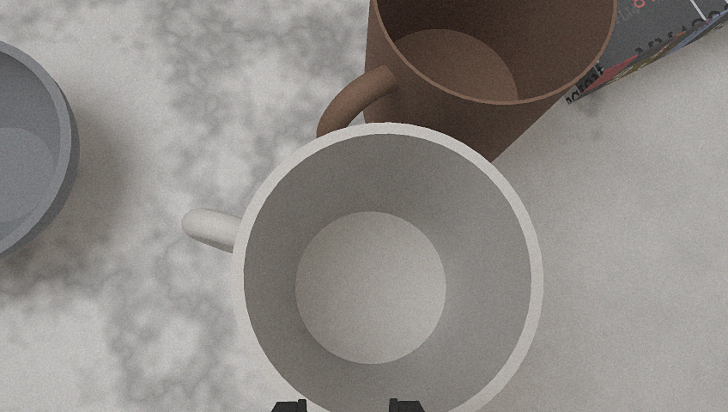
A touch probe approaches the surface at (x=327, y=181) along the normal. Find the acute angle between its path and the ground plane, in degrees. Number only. 4
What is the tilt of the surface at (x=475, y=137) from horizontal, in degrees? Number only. 90
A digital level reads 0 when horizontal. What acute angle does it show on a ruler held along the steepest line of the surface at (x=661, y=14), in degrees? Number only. 0
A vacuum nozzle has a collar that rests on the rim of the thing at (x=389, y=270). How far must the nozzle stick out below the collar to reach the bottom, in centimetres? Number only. 9.3
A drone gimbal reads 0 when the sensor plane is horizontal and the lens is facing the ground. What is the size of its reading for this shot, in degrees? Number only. 12
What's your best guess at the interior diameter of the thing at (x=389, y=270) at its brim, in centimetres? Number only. 8.4
